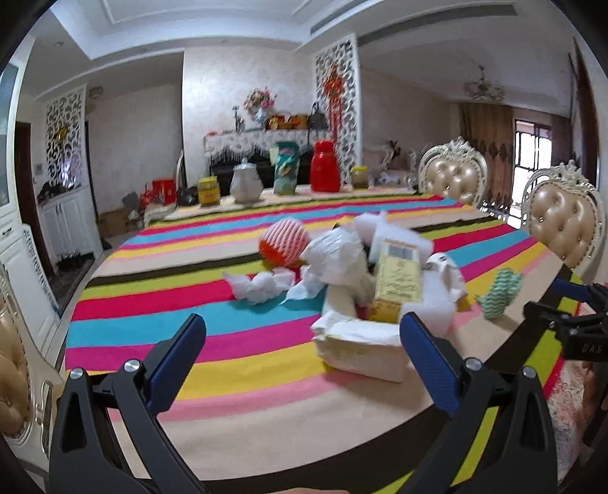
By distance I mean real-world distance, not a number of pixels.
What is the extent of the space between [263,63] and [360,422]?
344.9 cm

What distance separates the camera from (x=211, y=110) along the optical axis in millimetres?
2305

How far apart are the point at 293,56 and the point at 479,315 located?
358.5 cm

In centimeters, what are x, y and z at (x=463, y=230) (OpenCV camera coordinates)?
(46.4, -5.7, 56.5)

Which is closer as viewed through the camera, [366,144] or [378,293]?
[378,293]

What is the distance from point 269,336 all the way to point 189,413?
4.94 inches

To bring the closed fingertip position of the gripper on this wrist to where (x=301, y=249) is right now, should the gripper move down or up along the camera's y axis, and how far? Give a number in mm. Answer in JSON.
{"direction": "up", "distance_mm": 36}

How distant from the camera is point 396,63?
2695mm

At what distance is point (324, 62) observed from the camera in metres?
2.410

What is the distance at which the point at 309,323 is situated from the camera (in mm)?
269

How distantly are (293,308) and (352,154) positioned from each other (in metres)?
2.630

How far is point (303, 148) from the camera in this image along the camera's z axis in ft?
8.892

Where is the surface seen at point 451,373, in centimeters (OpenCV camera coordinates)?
(5.2, 4.4, 6.2)

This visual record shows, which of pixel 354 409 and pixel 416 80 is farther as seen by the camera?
pixel 416 80

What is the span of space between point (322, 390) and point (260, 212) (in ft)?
2.039

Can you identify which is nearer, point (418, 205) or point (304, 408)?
point (304, 408)

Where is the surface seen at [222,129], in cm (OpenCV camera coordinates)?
(-97.2, -145.0, 244.1)

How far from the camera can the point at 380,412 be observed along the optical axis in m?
0.154

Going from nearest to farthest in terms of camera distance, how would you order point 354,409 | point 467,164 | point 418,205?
point 354,409 < point 418,205 < point 467,164

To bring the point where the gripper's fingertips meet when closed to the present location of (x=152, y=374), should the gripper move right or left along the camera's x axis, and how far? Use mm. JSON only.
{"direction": "left", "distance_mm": 55}

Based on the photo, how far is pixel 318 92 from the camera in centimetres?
270.3

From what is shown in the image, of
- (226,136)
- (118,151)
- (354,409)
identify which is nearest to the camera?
(354,409)

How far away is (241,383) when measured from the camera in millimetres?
188

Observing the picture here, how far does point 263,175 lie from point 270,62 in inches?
65.90

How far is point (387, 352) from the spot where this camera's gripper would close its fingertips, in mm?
91

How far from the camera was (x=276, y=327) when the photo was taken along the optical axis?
0.862 feet

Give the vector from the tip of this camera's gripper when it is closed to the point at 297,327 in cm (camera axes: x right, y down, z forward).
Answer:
(-0.7, 5.6, 13.3)
